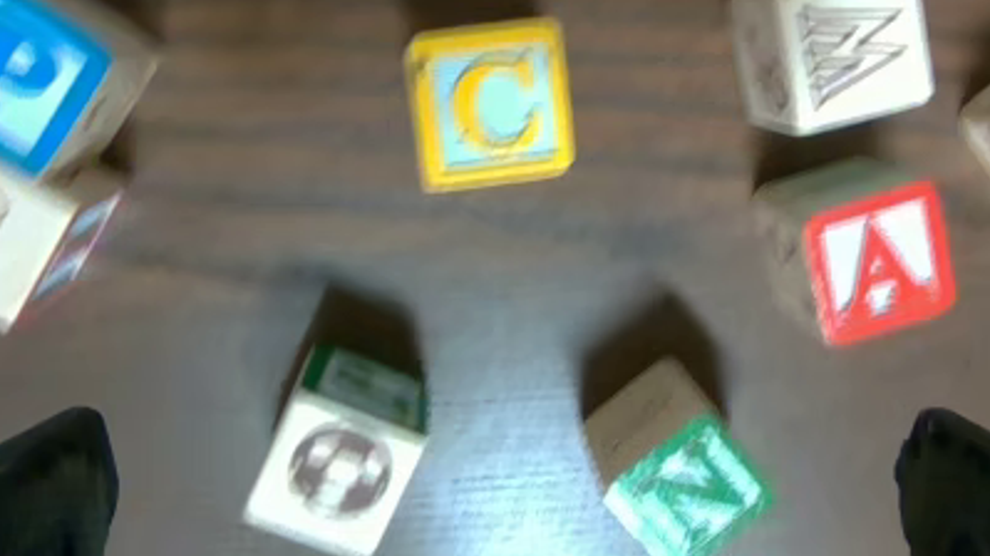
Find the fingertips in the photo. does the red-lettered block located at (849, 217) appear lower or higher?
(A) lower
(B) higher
(B) higher
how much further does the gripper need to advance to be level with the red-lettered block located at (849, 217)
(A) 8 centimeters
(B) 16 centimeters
(A) 8 centimeters
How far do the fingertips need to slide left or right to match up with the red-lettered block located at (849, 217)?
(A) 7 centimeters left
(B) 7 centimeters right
(B) 7 centimeters right
